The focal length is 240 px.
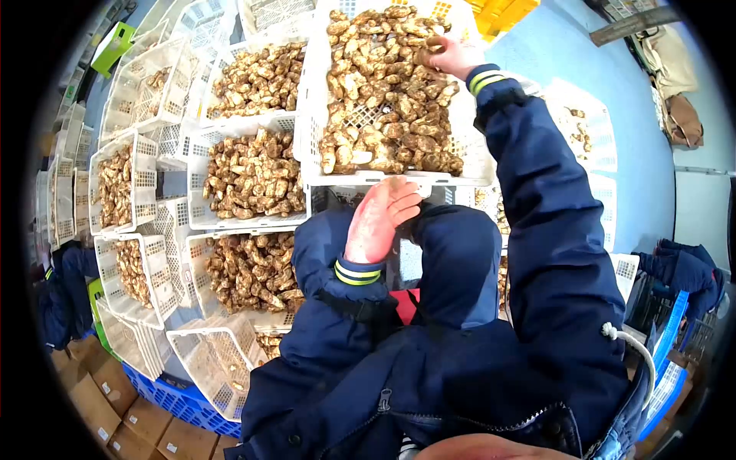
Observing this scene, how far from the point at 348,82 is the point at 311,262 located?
377 mm

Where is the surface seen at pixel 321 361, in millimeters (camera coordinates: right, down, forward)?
(-89, 184, 285)

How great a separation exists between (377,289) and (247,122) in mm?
720

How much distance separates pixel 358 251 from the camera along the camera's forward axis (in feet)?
1.03

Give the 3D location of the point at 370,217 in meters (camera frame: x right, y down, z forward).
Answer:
(-0.019, -0.016, 0.303)

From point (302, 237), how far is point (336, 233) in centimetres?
6.4

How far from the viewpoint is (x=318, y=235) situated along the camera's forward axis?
37.5 cm

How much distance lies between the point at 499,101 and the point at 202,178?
901 millimetres

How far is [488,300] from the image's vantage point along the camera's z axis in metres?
0.41

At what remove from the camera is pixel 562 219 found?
213mm

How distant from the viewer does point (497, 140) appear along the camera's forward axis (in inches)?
11.03

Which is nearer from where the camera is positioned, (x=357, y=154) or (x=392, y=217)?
(x=392, y=217)

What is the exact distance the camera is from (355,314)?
32.0cm

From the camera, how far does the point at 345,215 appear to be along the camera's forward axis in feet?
1.25

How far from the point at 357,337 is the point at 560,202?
12.66 inches

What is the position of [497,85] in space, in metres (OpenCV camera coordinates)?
(0.156, -0.201, 0.256)

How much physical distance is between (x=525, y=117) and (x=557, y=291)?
0.20 metres

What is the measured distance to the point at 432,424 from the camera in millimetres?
132

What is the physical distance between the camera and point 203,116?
56.7 centimetres
